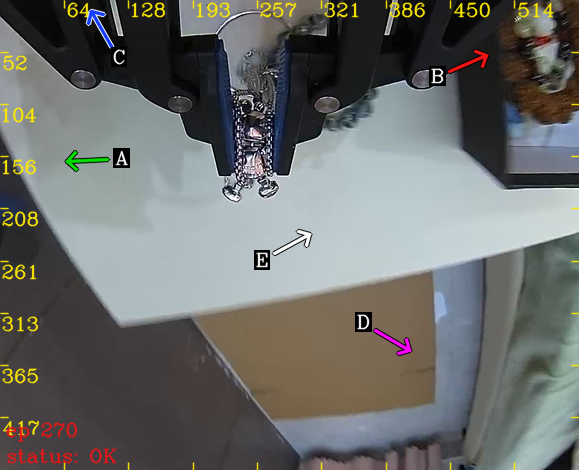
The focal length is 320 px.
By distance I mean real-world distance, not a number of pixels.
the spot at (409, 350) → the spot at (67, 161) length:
939 mm
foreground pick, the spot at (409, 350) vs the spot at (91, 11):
the spot at (91, 11)
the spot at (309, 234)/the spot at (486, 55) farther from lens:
the spot at (309, 234)
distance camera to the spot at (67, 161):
193 mm
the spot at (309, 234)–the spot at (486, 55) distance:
147 mm
